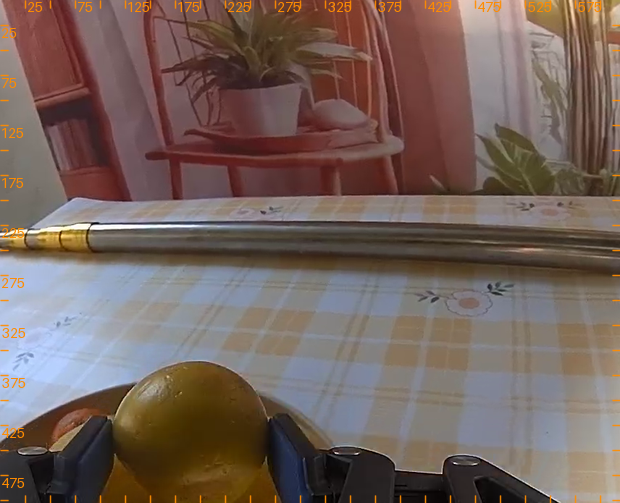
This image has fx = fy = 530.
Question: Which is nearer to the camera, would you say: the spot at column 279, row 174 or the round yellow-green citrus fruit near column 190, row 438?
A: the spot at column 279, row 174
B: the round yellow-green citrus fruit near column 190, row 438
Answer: B

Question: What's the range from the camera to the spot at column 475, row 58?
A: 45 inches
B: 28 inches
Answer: B

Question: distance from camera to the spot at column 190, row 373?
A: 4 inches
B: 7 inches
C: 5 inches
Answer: C

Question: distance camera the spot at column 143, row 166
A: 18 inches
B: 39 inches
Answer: B

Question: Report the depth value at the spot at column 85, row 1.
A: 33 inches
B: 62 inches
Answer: A

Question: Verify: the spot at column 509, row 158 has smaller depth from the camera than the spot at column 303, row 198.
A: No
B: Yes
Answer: A

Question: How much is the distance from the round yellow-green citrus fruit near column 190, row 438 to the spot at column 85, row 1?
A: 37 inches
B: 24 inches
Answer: A

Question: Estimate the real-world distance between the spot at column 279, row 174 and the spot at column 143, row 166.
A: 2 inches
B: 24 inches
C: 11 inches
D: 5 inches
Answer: C

